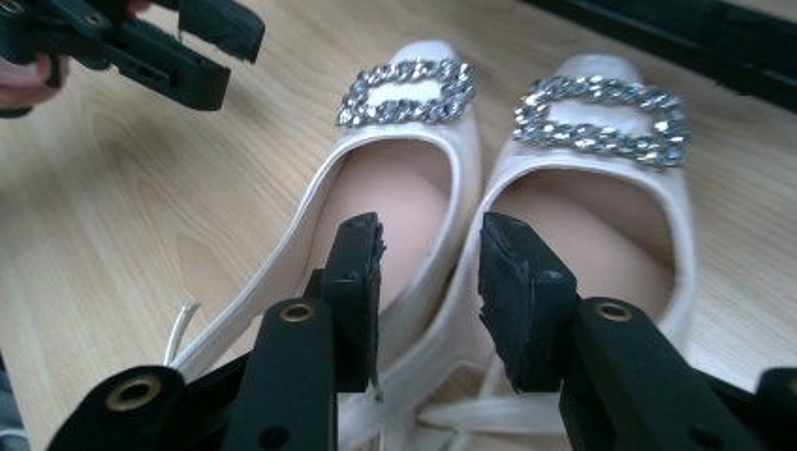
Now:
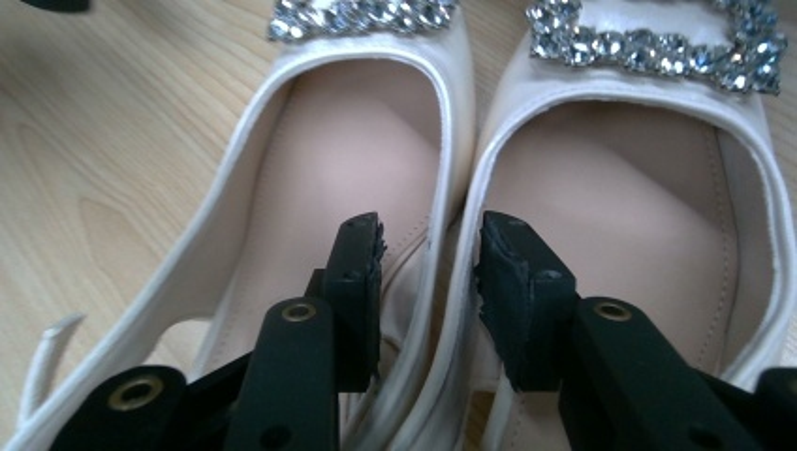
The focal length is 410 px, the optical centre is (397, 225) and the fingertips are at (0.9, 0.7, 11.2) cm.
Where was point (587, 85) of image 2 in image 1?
[551, 158]
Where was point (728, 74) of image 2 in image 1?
[644, 153]
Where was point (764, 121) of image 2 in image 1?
[681, 186]
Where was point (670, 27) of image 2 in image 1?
[610, 122]
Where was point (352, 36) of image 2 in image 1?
[394, 124]
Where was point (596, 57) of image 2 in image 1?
[556, 140]
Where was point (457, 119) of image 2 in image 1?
[465, 179]
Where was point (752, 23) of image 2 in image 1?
[667, 121]
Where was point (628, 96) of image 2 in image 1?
[579, 166]
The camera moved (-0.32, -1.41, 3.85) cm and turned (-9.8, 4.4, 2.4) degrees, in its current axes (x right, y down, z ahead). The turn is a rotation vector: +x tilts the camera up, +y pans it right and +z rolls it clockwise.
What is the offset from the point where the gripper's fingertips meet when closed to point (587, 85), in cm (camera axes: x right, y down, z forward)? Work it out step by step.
Same point in image 1: (551, 158)
Lens distortion: small
Corrected for the turn = (551, 158) rotated by (9.8, -4.4, -2.4) degrees = (518, 80)
Shift in x = 518 - 587 = -69 px
Pixels from centre = 518 - 397 = 121 px
Depth = (focal length * move right - pixels from centre * move ahead) / shift = (410 * (-0.32) - 121 * 3.85) / (-69) = (-131.2 - 465.85) / (-69) = -597.05 / (-69) = 8.7 cm
Right of the camera = (x - centre x) * depth / focal length = (587 - 397) * 8.7 / 410 = 4.0 cm
Down from the camera = (y - centre y) * depth / focal length = (85 - 225) * 8.7 / 410 = -3.0 cm
Offset = (right, down, depth) - fingertips = (4.0, -3.0, 8.7) - (0.9, 0.7, 11.2) = (3.1, -3.7, -2.5) cm
Between the fingers? no
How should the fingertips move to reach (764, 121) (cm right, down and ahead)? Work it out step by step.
Same point in image 1: (681, 186)
Lens distortion: small
Corrected for the turn = (681, 186) rotated by (9.8, -4.4, -2.4) degrees = (642, 106)
Shift in x = 642 - 764 = -122 px
Pixels from centre = 642 - 397 = 245 px
Depth = (focal length * move right - pixels from centre * move ahead) / shift = (410 * (-0.32) - 245 * 3.85) / (-122) = (-131.2 - 943.25) / (-122) = -1074.45 / (-122) = 8.8 cm
Right of the camera = (x - centre x) * depth / focal length = (764 - 397) * 8.8 / 410 = 7.9 cm
Down from the camera = (y - centre y) * depth / focal length = (121 - 225) * 8.8 / 410 = -2.2 cm
Offset = (right, down, depth) - fingertips = (7.9, -2.2, 8.8) - (0.9, 0.7, 11.2) = (7.0, -2.9, -2.4) cm
Between the fingers? no
